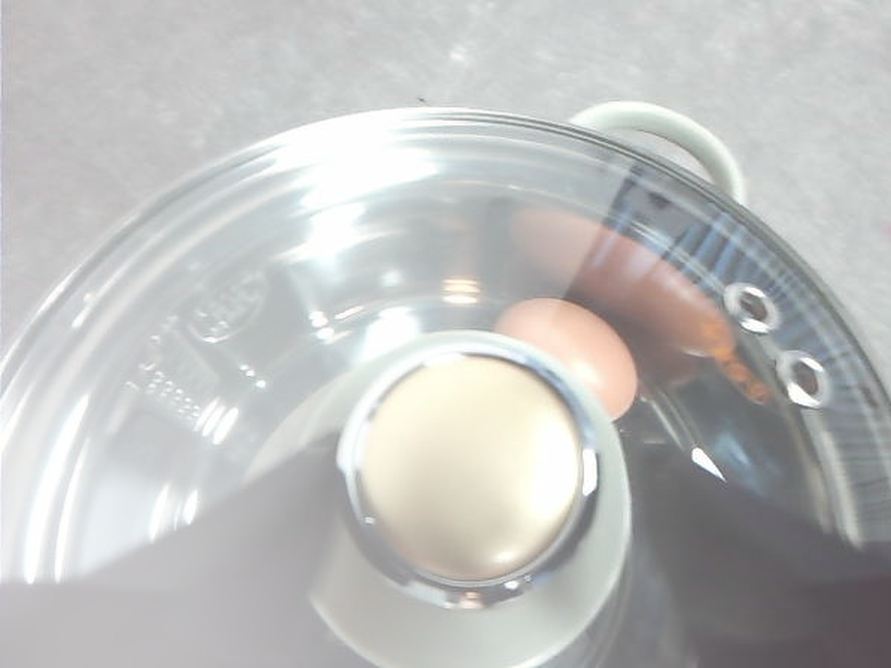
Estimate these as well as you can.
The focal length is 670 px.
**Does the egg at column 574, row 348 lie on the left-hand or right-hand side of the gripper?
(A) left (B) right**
(B) right

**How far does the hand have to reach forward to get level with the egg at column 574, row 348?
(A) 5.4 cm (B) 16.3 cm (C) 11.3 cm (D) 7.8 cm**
(C) 11.3 cm

